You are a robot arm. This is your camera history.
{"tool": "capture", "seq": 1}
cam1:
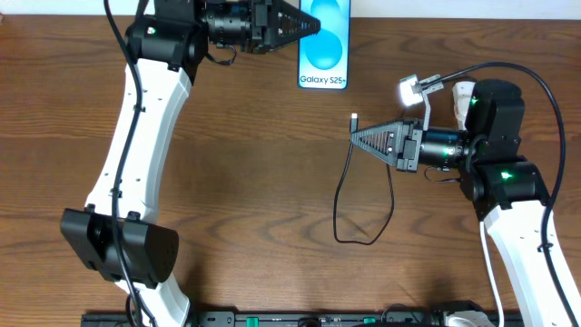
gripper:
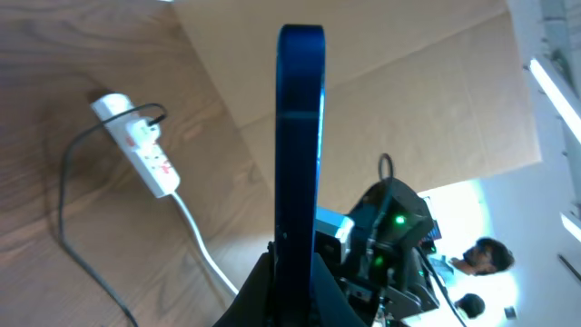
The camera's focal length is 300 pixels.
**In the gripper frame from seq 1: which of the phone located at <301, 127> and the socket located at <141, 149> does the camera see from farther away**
The socket.

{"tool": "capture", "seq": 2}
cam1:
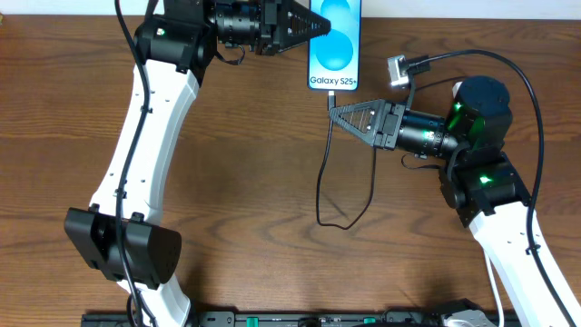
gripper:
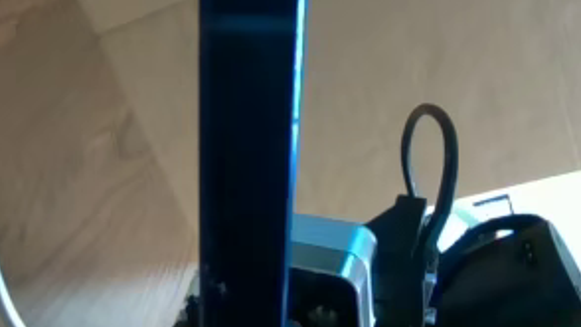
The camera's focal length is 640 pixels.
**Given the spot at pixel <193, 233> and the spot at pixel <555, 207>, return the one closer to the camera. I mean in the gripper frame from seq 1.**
The spot at pixel <193, 233>.

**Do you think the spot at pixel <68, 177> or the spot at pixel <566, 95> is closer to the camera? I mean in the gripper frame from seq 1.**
The spot at pixel <68, 177>.

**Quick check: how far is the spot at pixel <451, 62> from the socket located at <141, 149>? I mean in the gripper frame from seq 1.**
~73.9 centimeters.

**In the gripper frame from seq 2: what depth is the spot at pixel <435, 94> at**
~87.3 centimeters.

